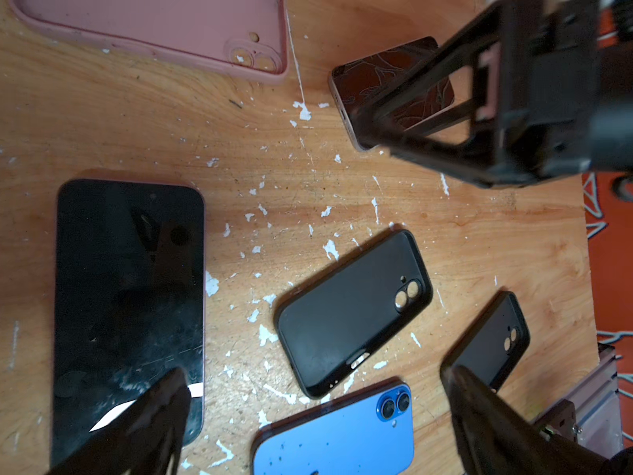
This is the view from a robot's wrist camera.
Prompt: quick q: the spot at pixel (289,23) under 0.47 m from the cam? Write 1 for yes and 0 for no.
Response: 1

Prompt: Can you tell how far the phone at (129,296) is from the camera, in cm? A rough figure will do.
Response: 15 cm

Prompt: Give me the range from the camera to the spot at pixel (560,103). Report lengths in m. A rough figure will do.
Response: 0.11 m

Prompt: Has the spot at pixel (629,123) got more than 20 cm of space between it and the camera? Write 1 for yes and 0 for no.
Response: 0

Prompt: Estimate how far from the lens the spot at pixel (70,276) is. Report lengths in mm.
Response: 137 mm

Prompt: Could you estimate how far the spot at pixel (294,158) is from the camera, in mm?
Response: 208 mm

